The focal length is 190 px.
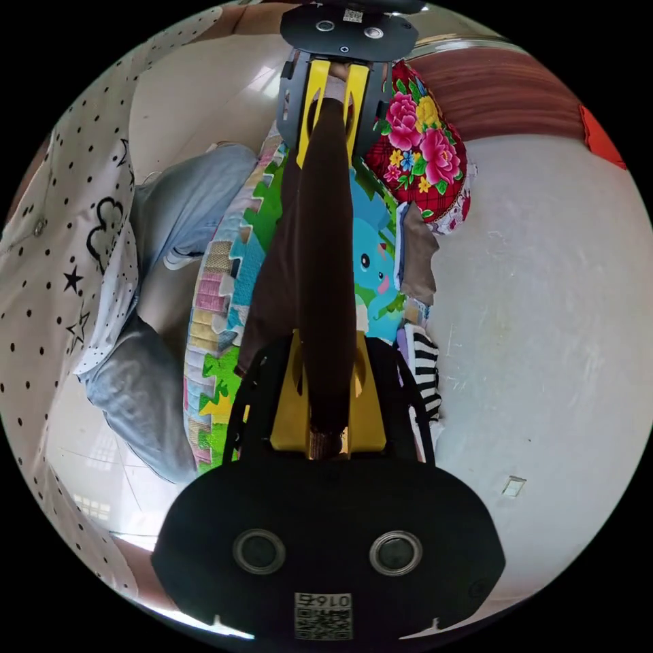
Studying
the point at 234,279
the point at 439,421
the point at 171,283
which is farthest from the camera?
the point at 439,421

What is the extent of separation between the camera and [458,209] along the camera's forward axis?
28.16 inches

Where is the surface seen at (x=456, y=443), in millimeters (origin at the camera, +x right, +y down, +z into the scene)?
(653, 568, 736)

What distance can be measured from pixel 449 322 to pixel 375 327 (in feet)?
1.721

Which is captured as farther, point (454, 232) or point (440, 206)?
point (454, 232)

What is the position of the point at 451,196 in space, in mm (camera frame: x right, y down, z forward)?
(588, -639, 655)

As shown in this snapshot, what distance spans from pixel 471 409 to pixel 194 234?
1.339 metres

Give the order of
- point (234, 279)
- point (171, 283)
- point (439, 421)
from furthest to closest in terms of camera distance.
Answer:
point (439, 421)
point (171, 283)
point (234, 279)

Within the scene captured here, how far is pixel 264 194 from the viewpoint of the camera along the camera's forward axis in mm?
350

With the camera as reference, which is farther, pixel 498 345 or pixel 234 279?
pixel 498 345

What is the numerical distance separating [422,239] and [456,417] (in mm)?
889

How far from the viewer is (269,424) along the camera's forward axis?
2.51 inches

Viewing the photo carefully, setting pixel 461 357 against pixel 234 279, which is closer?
pixel 234 279

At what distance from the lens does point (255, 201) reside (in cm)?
34.3

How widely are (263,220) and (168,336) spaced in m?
0.701

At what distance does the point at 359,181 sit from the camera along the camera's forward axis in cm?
53.1

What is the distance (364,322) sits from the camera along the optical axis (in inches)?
24.19

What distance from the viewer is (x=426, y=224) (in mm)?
810

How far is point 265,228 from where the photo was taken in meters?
0.363

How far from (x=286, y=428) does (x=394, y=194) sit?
35.21 inches

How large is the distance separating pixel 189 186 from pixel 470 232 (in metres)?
1.231

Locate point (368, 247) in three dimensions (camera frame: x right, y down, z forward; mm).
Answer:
(135, -279, 595)

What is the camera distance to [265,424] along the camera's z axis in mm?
63
